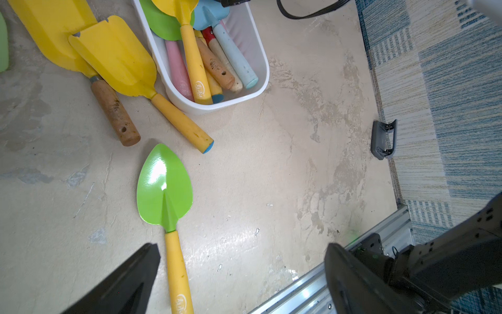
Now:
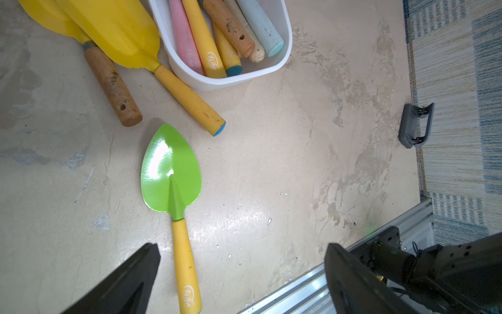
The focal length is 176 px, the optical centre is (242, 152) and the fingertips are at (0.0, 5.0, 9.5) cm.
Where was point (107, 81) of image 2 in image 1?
[110, 108]
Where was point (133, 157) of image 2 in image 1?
[130, 174]
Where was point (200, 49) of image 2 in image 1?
[192, 79]
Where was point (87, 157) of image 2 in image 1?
[88, 175]
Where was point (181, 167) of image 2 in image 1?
[174, 182]
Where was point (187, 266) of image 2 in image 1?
[180, 276]
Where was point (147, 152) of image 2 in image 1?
[143, 169]
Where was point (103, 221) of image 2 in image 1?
[100, 235]
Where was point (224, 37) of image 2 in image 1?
[208, 73]
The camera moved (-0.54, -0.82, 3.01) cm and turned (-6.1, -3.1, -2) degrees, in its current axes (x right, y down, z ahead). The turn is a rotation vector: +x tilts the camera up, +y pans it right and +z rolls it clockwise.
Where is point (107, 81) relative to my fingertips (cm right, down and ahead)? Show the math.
In image 1: (110, 108)
Lens distortion: small
With the camera's turn undone = (110, 108) rotated by (6.1, 3.1, 2) degrees = (122, 85)
Parallax in x = 122 - 107 = 15 px
Pixels from centre = 122 - 242 = -120 px
Depth = (focal length * move right - pixels from centre * move ahead) / parallax = (176 * (-0.54) - (-120) * 3.01) / 15 = (-95.04 - (-361.2)) / 15 = 266.16 / 15 = 17.7 cm
Right of the camera: about -13.6 cm
Down from the camera: about -6.7 cm
From the fingertips = (right, down, depth) - fingertips = (-13.6, -6.7, 17.7) - (0.0, 5.0, 9.5) = (-13.6, -11.7, 8.2) cm
Between the fingers? no
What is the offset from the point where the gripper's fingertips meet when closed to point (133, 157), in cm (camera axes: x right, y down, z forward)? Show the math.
In image 1: (130, 174)
Lens distortion: small
With the camera's turn undone = (130, 174) rotated by (6.1, 3.1, 2) degrees = (143, 151)
Parallax in x = 143 - 133 = 10 px
Pixels from centre = 143 - 242 = -99 px
Depth = (focal length * move right - pixels from centre * move ahead) / parallax = (176 * (-0.54) - (-99) * 3.01) / 10 = (-95.04 - (-297.99)) / 10 = 202.95 / 10 = 20.3 cm
Right of the camera = (x - centre x) * depth / focal length = (133 - 242) * 20.3 / 176 = -12.6 cm
Down from the camera = (y - centre y) * depth / focal length = (157 - 152) * 20.3 / 176 = 0.6 cm
From the fingertips = (right, down, depth) - fingertips = (-12.6, 0.6, 20.3) - (0.0, 5.0, 9.5) = (-12.6, -4.4, 10.8) cm
Between the fingers? no
